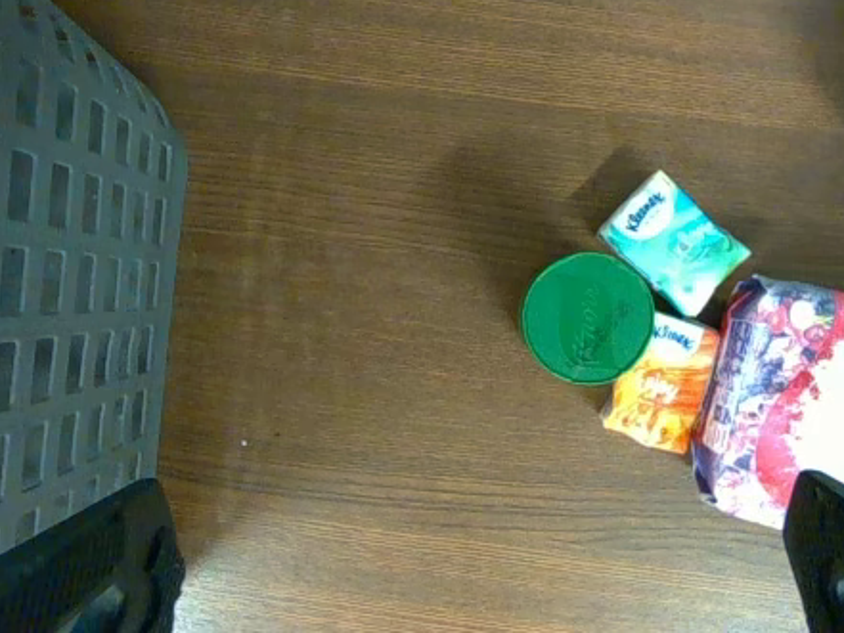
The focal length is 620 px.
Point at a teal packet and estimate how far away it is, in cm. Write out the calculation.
Pixel: (659, 232)
Edge pixels: (627, 201), (718, 283)
Span in the image = sqrt((718 - 627)**2 + (283 - 201)**2) = 122 px
True span ~ 7.1 cm
Distance from the camera = focal length * true span / span in the image = 620 * 7.1 / 122 = 36.1 cm
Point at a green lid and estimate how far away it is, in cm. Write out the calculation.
Pixel: (586, 314)
Edge pixels: (542, 272), (634, 364)
Span in the image = sqrt((634 - 542)**2 + (364 - 272)**2) = 130 px
True span ~ 6.5 cm
Distance from the camera = focal length * true span / span in the image = 620 * 6.5 / 130 = 31.0 cm
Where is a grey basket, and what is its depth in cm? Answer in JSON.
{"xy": [29, 165], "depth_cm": 24.8}
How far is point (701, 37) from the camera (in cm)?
39.3
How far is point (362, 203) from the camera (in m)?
0.398
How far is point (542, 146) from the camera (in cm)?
39.5
